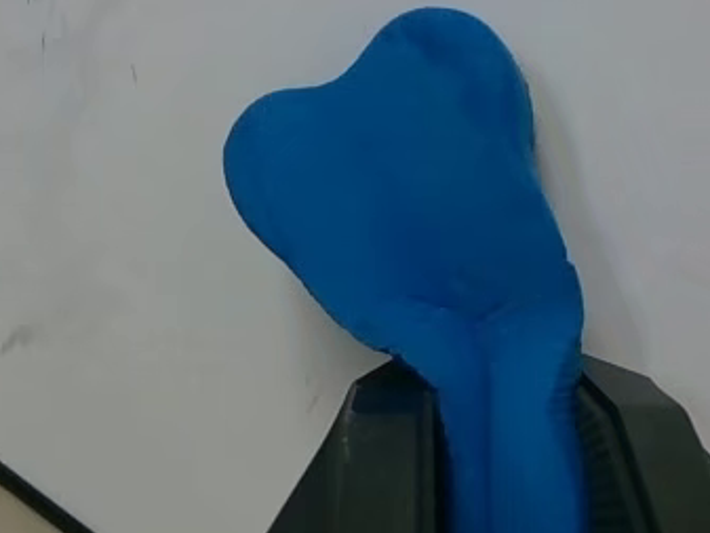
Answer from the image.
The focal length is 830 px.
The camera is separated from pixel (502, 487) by 79 millimeters.
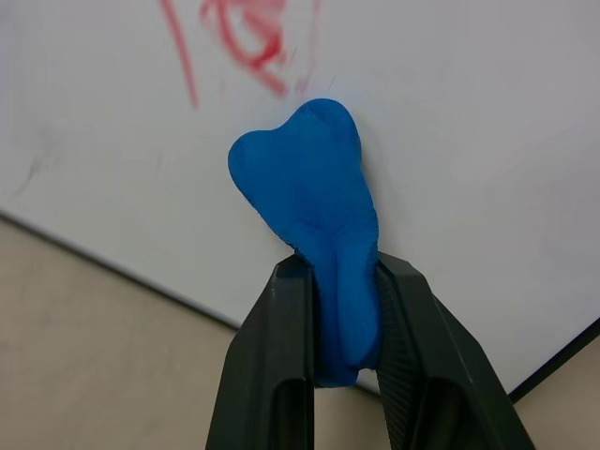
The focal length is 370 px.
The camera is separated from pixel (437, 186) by 103 millimeters.
